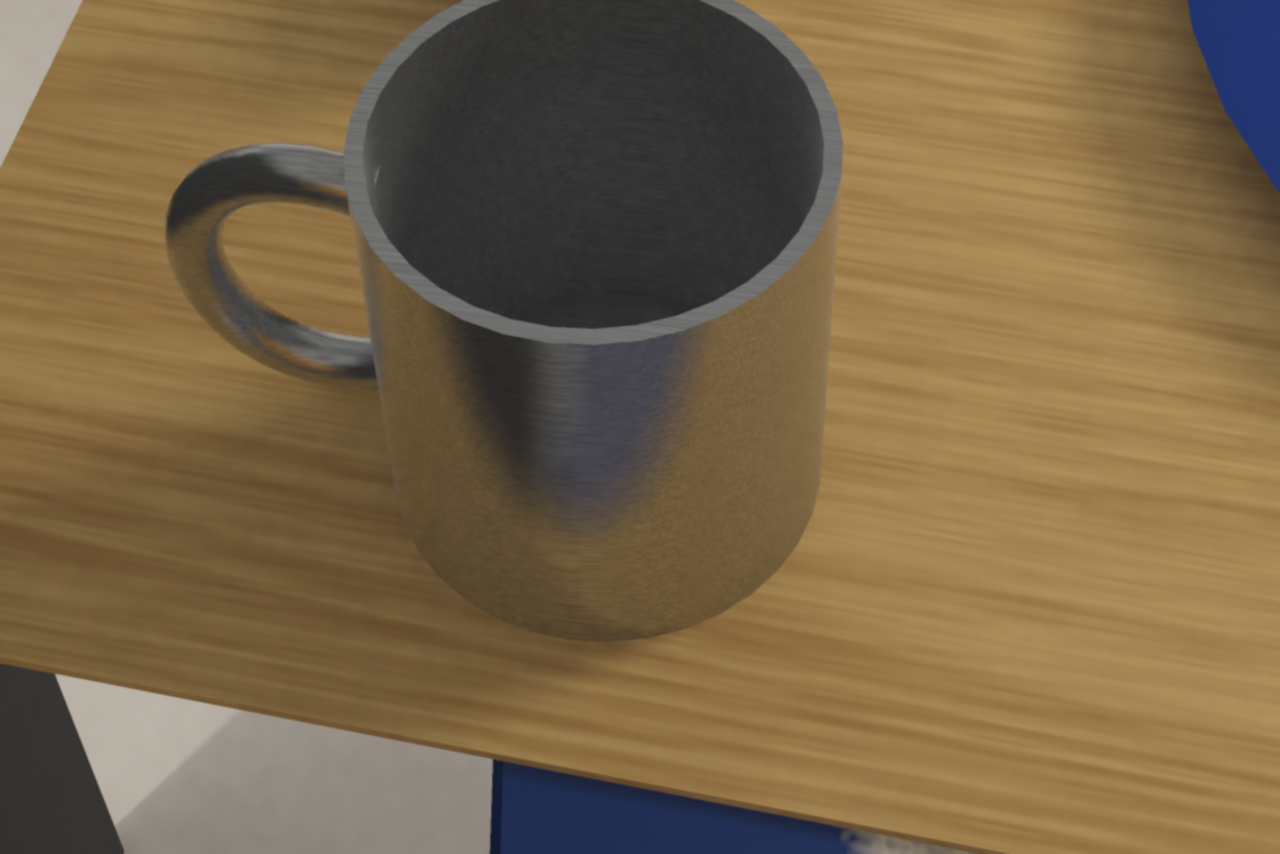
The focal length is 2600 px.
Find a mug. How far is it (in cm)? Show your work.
Pixel: (571, 228)
Edge pixels: (385, 58), (809, 519)
Size in pixels = √((809 - 385)² + (519 - 58)²) = 626 px
Actual size ≈ 11.3 cm
Distance from the camera = focal length × actual size / size in pixels = 2600 × 11.3 / 626 = 46.9 cm
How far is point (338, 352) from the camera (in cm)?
46.6
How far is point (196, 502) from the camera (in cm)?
47.7
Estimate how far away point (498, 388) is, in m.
0.403
